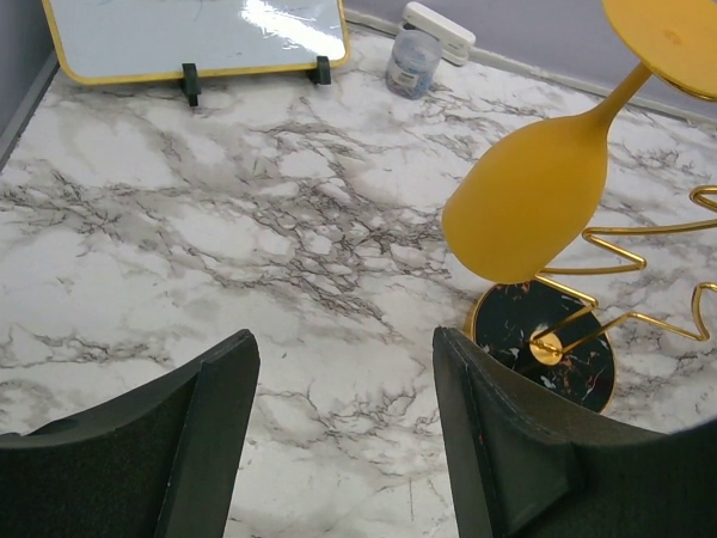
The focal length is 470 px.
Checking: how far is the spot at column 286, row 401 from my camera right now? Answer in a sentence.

The spot at column 286, row 401 lies at roughly 383mm from the camera.

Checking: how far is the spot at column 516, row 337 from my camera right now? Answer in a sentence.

The spot at column 516, row 337 lies at roughly 437mm from the camera.

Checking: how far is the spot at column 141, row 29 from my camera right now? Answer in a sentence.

The spot at column 141, row 29 lies at roughly 465mm from the camera.

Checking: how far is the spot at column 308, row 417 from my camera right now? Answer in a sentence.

The spot at column 308, row 417 lies at roughly 380mm from the camera.

